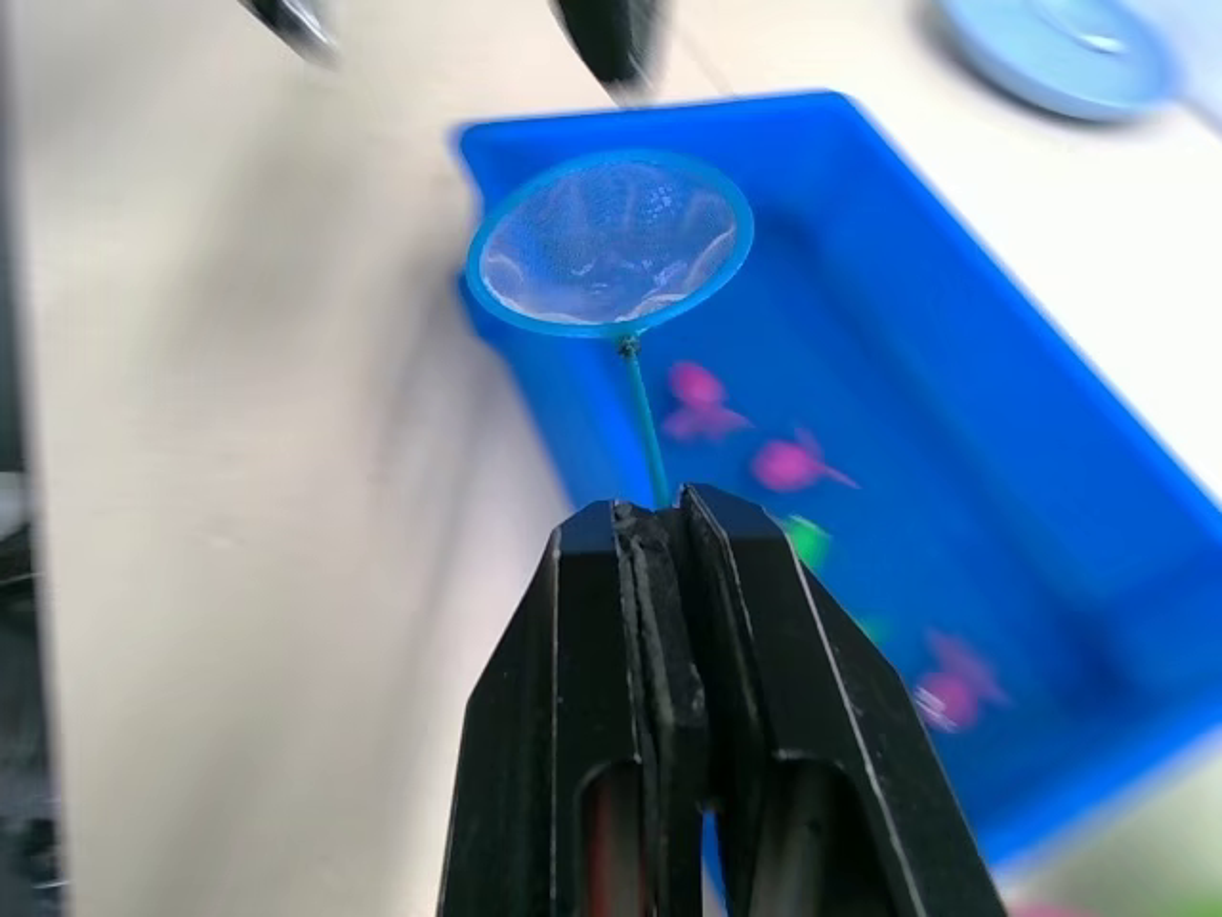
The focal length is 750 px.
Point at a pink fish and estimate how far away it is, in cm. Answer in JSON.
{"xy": [697, 390], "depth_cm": 29.5}
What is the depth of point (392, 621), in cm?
25.3
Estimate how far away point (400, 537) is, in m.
0.27
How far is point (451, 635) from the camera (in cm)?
25.4
